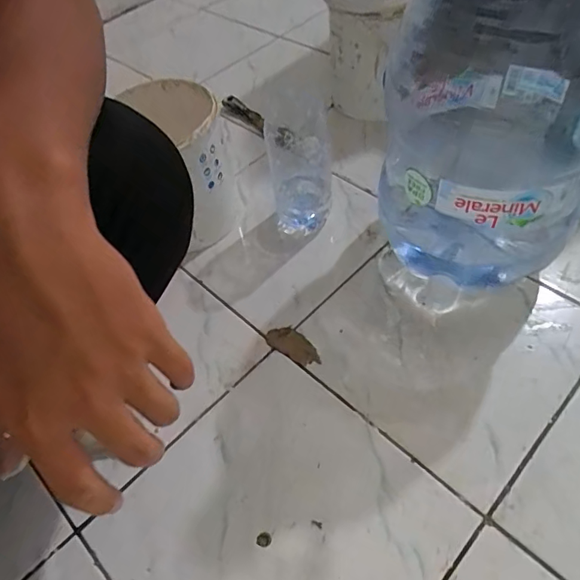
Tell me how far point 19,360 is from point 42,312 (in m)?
0.023

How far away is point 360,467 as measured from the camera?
20.25 inches

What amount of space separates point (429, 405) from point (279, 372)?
0.184 m

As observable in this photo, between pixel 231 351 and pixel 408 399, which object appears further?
pixel 231 351

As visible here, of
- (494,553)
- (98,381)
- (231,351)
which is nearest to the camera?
(98,381)

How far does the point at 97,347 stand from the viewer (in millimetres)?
208

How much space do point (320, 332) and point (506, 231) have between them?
0.273 metres

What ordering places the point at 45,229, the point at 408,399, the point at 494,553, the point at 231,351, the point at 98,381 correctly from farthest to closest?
the point at 231,351, the point at 408,399, the point at 494,553, the point at 98,381, the point at 45,229

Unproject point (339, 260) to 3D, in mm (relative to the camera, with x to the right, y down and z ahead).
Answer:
(75, -44, 712)

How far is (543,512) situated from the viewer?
0.477 metres

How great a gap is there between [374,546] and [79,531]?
1.024 feet

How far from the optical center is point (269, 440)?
54.9 cm

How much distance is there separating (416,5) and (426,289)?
0.340 meters

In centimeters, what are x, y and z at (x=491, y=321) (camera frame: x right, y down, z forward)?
(25.7, 4.1, 60.6)

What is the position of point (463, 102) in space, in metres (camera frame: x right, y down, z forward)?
(0.255, -0.275, 0.699)

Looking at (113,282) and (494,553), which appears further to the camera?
(494,553)

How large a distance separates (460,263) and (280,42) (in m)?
0.986

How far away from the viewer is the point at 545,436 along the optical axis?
52.1 centimetres

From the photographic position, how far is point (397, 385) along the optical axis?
22.43 inches

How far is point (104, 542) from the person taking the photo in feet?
1.646

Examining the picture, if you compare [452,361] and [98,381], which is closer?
[98,381]

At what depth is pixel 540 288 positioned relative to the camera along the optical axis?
2.092 ft

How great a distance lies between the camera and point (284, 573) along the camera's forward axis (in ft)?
1.517
